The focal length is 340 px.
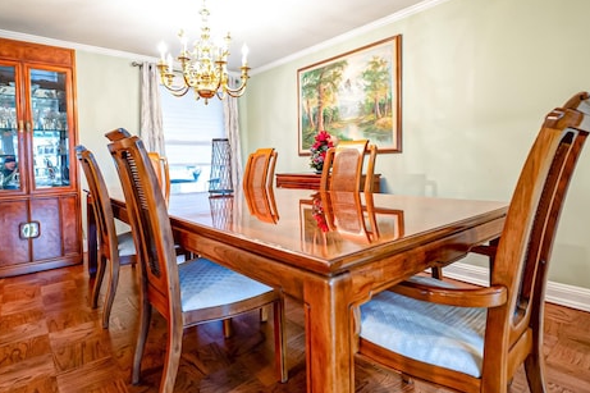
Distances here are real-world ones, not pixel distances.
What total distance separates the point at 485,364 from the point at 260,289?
0.77 m

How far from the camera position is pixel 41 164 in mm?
3094

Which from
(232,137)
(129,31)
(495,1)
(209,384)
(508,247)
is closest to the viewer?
(508,247)

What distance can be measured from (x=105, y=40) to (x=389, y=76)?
292 centimetres

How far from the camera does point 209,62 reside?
8.11 feet

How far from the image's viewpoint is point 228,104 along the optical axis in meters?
4.62

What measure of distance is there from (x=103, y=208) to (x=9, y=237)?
1740 mm

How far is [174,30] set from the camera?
312 cm

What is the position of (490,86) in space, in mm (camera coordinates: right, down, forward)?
(1448, -831, 2598)

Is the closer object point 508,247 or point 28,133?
point 508,247

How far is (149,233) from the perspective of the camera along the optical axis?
1.30 m

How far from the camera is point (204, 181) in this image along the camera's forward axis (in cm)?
461

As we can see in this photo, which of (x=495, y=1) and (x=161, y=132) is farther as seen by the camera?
(x=161, y=132)

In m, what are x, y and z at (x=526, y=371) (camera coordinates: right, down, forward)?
(0.70, 0.53, 1.13)

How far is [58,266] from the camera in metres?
3.12

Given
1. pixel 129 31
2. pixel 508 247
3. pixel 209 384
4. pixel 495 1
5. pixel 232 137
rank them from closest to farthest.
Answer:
pixel 508 247
pixel 209 384
pixel 495 1
pixel 129 31
pixel 232 137

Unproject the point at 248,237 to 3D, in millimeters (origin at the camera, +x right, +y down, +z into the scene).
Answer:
(-132, 111, 951)

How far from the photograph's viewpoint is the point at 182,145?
4.39m

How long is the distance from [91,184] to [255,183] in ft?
4.03

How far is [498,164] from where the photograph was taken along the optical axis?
2614mm

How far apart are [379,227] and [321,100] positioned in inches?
117

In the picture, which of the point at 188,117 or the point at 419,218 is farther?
the point at 188,117

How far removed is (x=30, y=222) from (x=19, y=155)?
62 centimetres
